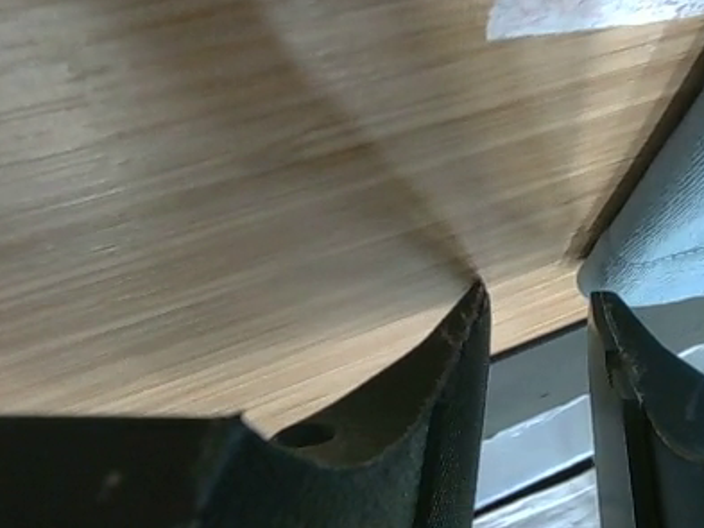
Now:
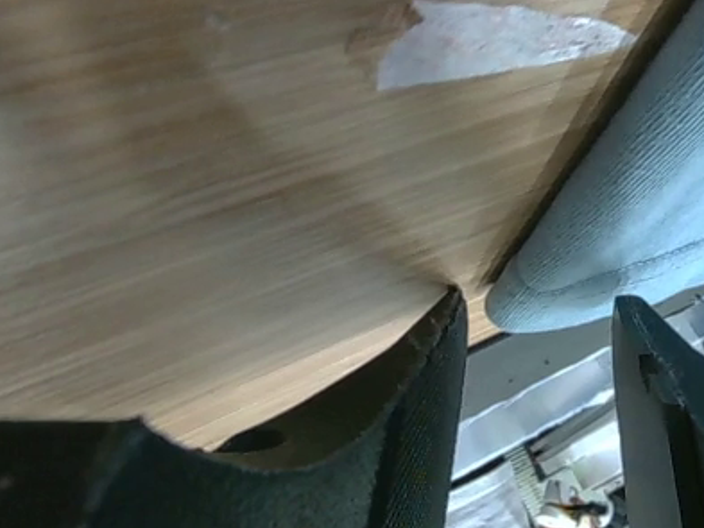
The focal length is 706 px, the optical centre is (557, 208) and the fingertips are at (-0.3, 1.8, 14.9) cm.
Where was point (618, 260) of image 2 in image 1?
out of view
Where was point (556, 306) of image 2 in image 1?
[646, 281]
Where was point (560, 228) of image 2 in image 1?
[652, 195]
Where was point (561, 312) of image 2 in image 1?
[651, 287]
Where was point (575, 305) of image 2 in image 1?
[665, 281]
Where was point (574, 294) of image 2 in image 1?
[663, 269]
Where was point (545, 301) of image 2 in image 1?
[636, 274]
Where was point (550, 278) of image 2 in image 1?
[641, 248]
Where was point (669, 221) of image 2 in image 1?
out of view
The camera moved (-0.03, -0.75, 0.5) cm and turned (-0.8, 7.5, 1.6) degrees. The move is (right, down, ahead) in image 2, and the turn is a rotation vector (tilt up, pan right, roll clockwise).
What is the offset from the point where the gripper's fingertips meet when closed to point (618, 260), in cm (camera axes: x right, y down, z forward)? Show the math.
Match in image 1: out of view, so can't triangulate
Depth by eye ≈ 13.9 cm
Right of the camera = (x − centre x) × depth / focal length = (618 − 557) × 13.9 / 706 = 1.2 cm
Down from the camera = (y − centre y) × depth / focal length = (260 − 208) × 13.9 / 706 = 1.0 cm
Offset = (right, down, depth) − fingertips = (1.2, 1.0, 13.9) − (-0.3, 1.8, 14.9) = (1.5, -0.8, -1.0) cm
Would closing now pinch that exact spot? maybe
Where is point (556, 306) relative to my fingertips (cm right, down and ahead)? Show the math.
Match in image 1: (646, 281)
Lens distortion: small
Without the rotation = (646, 281) rotated by (0.8, -7.5, -1.6) degrees = (555, 269)
Shift in y = 269 − 306 = -37 px
Pixels from centre = 269 − 208 = 61 px
Depth = (focal length × move down − pixels from centre × move ahead) / shift = (706 × (-0.75) − 61 × 0.5) / (-37) = (-529.5 − 30.5) / (-37) = -560 / (-37) = 15.1 cm
Right of the camera = (x − centre x) × depth / focal length = (556 − 557) × 15.1 / 706 = 0.0 cm
Down from the camera = (y − centre y) × depth / focal length = (306 − 208) × 15.1 / 706 = 2.1 cm
Offset = (right, down, depth) − fingertips = (0.0, 2.1, 15.1) − (-0.3, 1.8, 14.9) = (0.3, 0.3, 0.2) cm
Would closing now pinch that exact spot? yes
